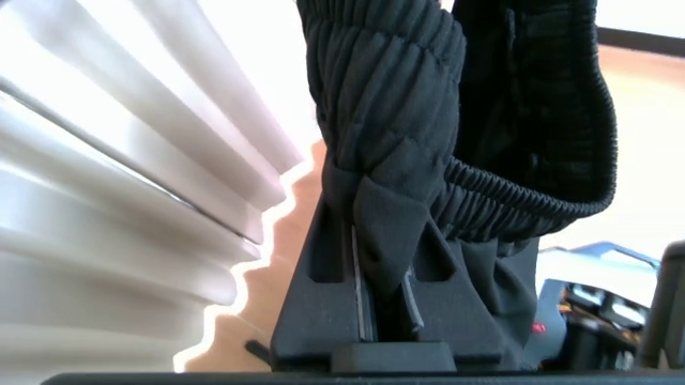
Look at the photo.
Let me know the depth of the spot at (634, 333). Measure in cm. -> The depth is 85.4cm.
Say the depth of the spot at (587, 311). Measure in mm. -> Depth: 910mm.
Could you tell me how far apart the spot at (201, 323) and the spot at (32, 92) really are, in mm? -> It comes to 940mm.
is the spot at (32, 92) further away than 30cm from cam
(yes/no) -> Yes.
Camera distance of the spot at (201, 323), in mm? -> Around 1269mm.
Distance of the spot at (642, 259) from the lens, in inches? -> Around 34.9in.
